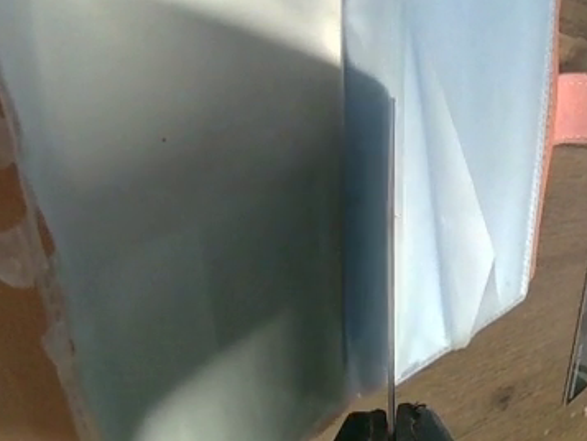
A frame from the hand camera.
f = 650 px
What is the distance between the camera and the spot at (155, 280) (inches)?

3.6 in.

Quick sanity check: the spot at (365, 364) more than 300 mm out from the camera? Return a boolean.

False

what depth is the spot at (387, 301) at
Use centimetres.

13.0 cm.

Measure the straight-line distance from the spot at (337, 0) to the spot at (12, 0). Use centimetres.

5.1 cm.

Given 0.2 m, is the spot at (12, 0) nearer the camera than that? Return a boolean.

True

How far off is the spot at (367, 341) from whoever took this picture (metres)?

0.134 m.

